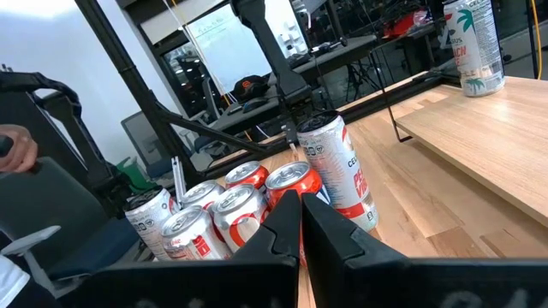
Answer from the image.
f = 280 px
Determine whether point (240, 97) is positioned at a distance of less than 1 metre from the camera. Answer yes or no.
No
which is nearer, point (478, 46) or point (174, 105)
point (478, 46)
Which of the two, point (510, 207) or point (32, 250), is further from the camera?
Farther: point (32, 250)
